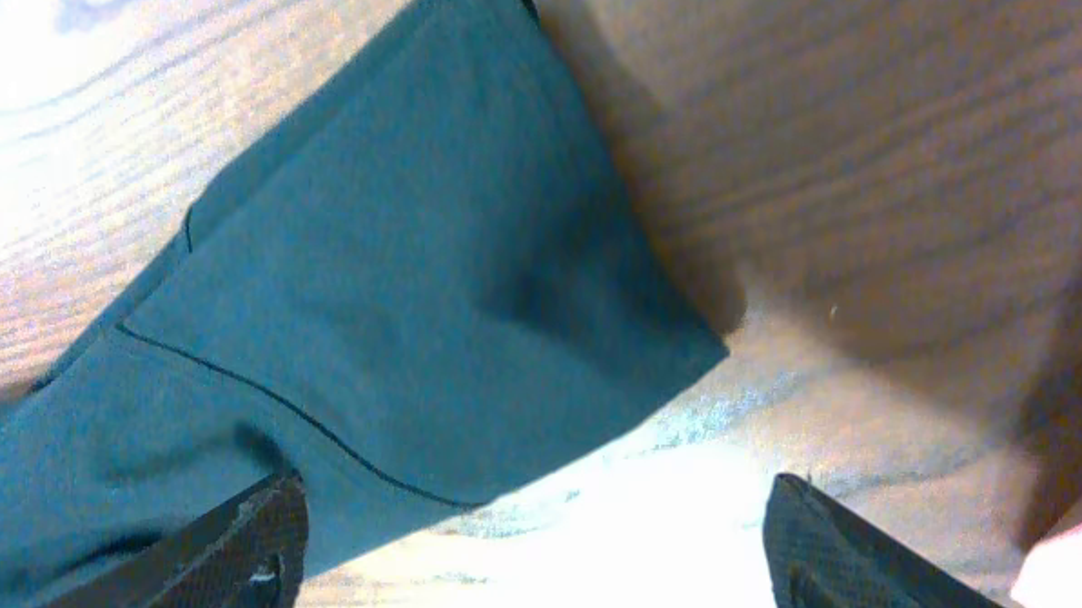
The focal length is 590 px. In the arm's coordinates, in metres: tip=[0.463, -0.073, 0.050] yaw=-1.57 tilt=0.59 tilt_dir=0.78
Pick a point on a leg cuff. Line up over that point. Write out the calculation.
Leg cuff: pixel (451, 291)
Where the gripper would land: (637, 438)
Error right in the image ≈ -0.051 m
Error up in the image ≈ 0.037 m
Image right, in the arm's axes = (cos(yaw), sin(yaw)) = (cos(-1.57), sin(-1.57)) = (0.001, -1.000)
Image up, in the arm's axes = (-sin(yaw), cos(yaw)) = (1.000, 0.001)
Move = error right × image right + error up × image up = -0.051 × (0.001, -1.000) + 0.037 × (1.000, 0.001) = (0.037, 0.051) m
New position = tip + move = (0.463, -0.073) + (0.037, 0.051) = (0.500, -0.022) m
Length of the move = √(0.037² + 0.051²) = 0.063 m
Already lined up (within 0.02 m)? 0.063 ≥ 0.02, so no
